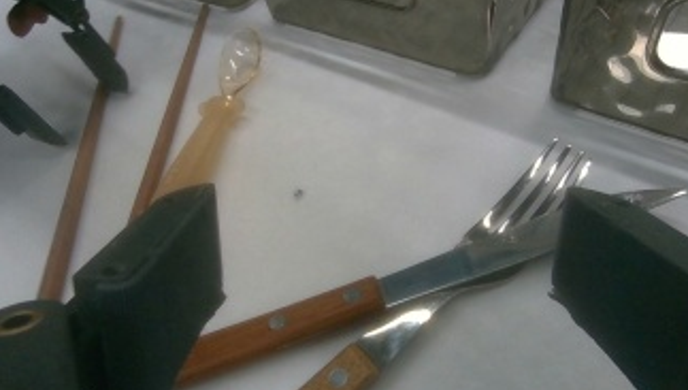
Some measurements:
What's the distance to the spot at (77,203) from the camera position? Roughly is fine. 232 millimetres
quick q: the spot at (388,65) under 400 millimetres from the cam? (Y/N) Y
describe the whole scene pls Wooden-handled cutlery, including a fork and a knife, lies crossed on a white surface between two dark gripper jaws. To the left are two thin wooden sticks and a pale tan utensil with a clear rounded end, with more dark gripper-like parts at the upper left. Shiny metal containers sit along the top behind a clear edge.
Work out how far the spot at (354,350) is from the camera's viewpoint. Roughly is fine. 148 millimetres
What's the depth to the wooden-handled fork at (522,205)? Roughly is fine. 177 millimetres
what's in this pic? A gripper's dark jaws over a white surface with a fork and a knife crossed, two wooden sticks, a spoon-like utensil with a clear tip, and metal containers at the top.
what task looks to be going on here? Probably picking up or sorting utensils
